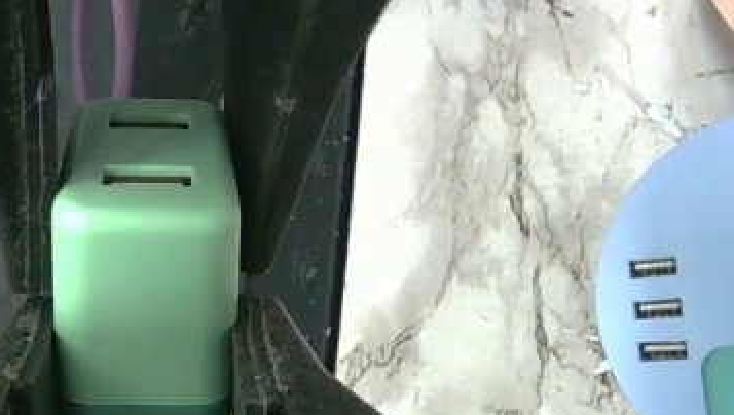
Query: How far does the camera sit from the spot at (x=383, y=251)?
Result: The depth of the spot at (x=383, y=251) is 0.353 metres.
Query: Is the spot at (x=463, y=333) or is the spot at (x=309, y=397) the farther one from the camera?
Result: Of the spot at (x=463, y=333) and the spot at (x=309, y=397), the one sitting further away is the spot at (x=463, y=333).
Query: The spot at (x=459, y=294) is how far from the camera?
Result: The range from the camera to the spot at (x=459, y=294) is 0.335 metres.
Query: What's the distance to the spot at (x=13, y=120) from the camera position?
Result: The picture puts the spot at (x=13, y=120) at a depth of 0.104 metres.
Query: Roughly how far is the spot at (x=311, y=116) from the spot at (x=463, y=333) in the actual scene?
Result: Measured in 3D, the distance from the spot at (x=311, y=116) to the spot at (x=463, y=333) is 0.223 metres.
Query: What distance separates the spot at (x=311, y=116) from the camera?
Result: From the viewpoint of this photo, the spot at (x=311, y=116) is 0.121 metres away.
